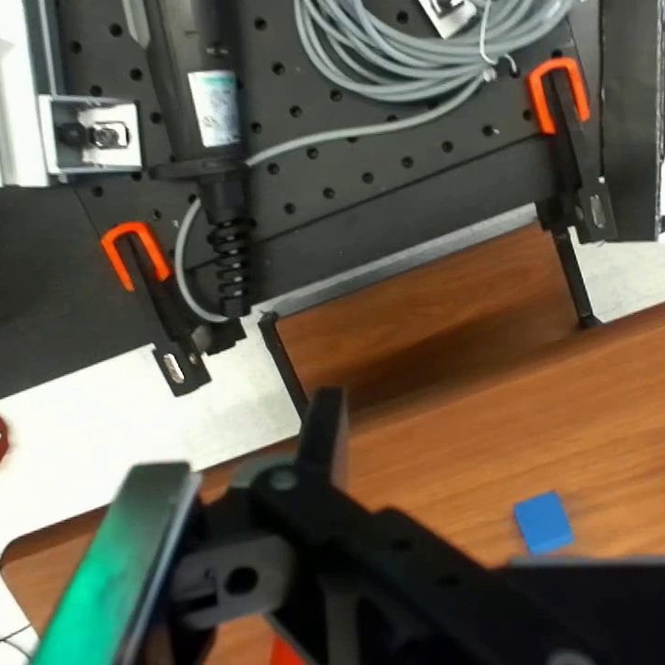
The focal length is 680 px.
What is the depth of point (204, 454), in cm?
131.5
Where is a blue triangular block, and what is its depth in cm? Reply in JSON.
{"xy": [544, 524], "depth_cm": 43.2}
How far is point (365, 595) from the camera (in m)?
0.09
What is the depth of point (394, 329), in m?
1.14
